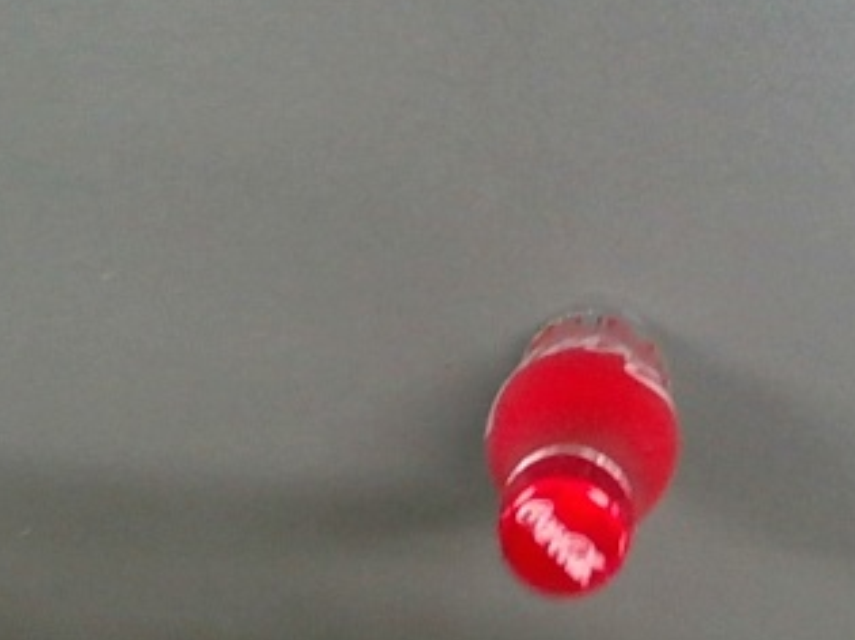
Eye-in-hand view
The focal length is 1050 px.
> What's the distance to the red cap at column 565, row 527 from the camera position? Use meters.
0.206
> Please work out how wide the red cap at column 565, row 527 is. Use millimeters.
26
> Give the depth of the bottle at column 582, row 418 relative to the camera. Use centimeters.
24.1
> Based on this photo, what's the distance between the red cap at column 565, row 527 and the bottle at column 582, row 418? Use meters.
0.042
